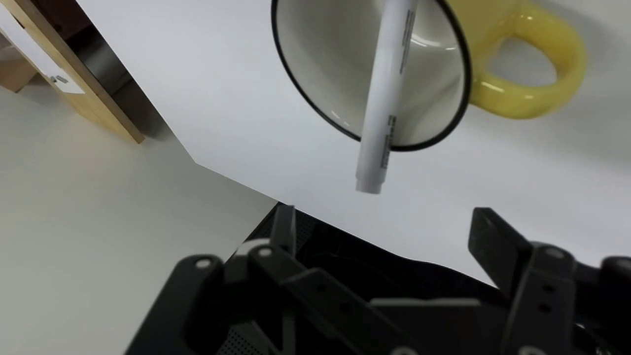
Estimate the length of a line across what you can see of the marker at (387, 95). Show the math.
True size ~ 1.6 cm
Edge pixels: (368, 92), (400, 97)
Size in pixels = sqrt((400 - 368)**2 + (97 - 92)**2) = 32 px
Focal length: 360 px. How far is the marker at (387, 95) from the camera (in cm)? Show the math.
Depth = focal length * true size / size in pixels = 360 * 1.6 / 32 = 18.0 cm
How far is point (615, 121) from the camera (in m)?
0.195
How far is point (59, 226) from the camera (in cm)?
105.2
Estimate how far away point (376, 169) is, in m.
0.179
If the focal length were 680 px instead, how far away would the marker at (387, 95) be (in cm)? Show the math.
Depth = focal length * true size / size in pixels = 680 * 1.6 / 32 = 34.0 cm
